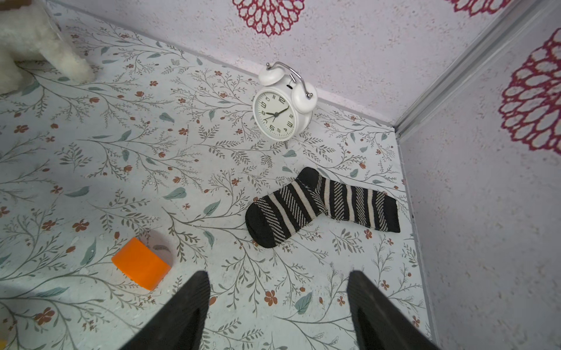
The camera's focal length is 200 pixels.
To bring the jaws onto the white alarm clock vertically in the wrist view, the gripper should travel 3.6cm up.
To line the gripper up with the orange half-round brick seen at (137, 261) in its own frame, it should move 17.1cm to the left and 10.8cm down.
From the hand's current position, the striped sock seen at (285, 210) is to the right.
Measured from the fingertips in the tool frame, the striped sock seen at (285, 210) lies 1.0cm to the right, 12.6cm down and 22.1cm forward.
